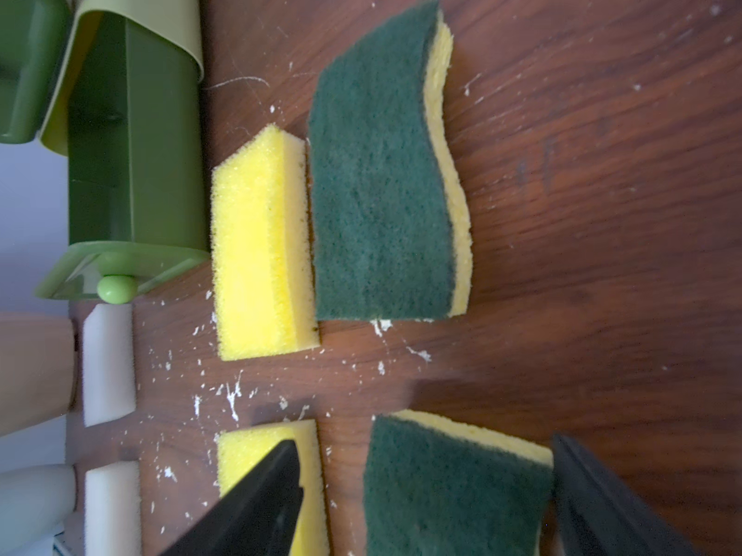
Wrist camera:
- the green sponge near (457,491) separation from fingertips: 1.8 centimeters
